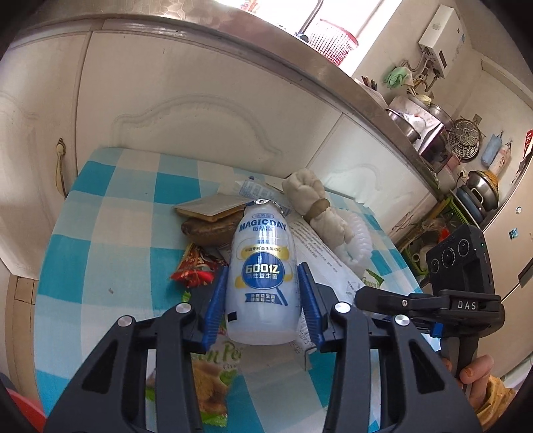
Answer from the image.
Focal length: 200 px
**Would the camera flash's light be stronger by the time it reached the red snack wrapper than at the white plastic probiotic drink bottle located at (263, 310)?**
no

**Does the white plastic probiotic drink bottle located at (263, 310) fall short of being as close to the camera as the red snack wrapper?**
no

